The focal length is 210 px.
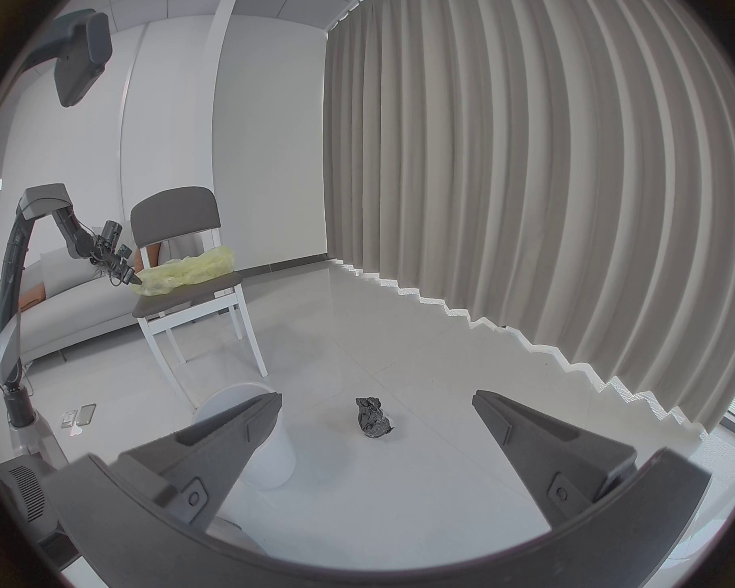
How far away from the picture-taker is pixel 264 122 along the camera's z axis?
1.576 meters

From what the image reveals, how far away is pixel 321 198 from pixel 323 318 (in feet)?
5.170

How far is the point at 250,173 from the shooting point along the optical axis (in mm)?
1707

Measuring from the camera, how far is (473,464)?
45.6cm

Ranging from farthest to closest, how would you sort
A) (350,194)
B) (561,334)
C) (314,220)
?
1. (314,220)
2. (350,194)
3. (561,334)

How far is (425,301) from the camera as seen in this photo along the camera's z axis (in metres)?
1.456

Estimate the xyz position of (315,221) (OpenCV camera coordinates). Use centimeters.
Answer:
(-60.0, -82.6, 226.3)

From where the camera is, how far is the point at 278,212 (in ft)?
6.555

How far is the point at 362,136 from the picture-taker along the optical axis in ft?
5.001

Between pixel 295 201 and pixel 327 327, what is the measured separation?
5.174 ft

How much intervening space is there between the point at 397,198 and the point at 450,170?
488 mm

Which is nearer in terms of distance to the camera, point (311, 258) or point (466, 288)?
point (466, 288)

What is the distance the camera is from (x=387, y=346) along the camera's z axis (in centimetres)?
100.0

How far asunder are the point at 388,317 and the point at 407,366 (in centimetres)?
43.1

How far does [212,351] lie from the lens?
3.077 ft

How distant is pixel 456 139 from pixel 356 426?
1429 millimetres

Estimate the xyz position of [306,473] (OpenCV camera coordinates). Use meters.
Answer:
(-0.175, 0.504, 0.466)

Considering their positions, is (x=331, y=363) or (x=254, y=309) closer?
(x=331, y=363)

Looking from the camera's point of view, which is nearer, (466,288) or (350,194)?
(466,288)

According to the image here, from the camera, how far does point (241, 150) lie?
5.155 ft

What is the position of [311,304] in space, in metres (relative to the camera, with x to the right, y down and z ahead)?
(-0.396, 0.075, 1.436)

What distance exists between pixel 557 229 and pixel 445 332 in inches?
29.72

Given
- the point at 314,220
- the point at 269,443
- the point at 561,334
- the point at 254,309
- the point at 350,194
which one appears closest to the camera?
the point at 269,443
